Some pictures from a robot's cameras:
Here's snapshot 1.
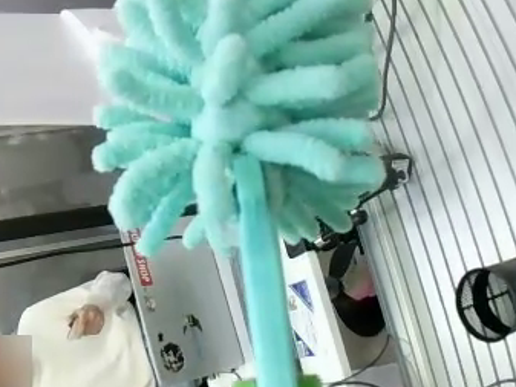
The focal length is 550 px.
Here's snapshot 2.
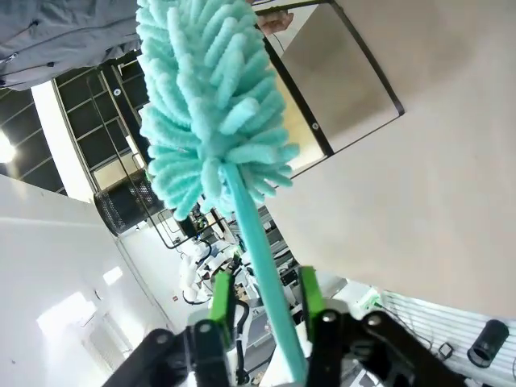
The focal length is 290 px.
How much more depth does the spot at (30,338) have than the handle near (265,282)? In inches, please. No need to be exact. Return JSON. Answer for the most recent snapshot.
{"result_in": 52}
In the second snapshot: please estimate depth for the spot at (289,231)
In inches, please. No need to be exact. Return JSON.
{"result_in": 42}
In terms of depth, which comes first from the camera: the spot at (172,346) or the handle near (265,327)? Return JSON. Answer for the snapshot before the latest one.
{"result": "handle near (265,327)"}
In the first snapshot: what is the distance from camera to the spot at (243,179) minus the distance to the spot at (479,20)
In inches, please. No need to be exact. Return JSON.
{"result_in": -18}
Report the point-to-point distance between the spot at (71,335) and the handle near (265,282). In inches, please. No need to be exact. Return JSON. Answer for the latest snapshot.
{"result_in": 109}
